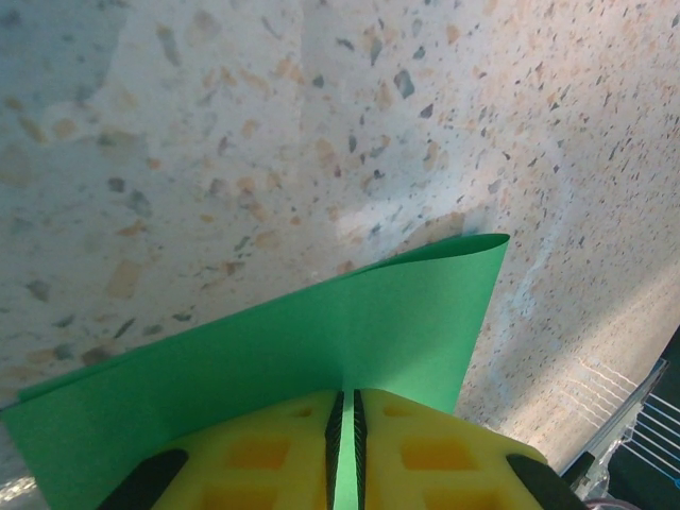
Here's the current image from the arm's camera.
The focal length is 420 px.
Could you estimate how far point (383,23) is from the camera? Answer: 0.057 metres
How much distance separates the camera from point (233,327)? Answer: 0.064 metres
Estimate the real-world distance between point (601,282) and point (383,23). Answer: 0.176 metres
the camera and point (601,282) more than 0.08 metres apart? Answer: yes
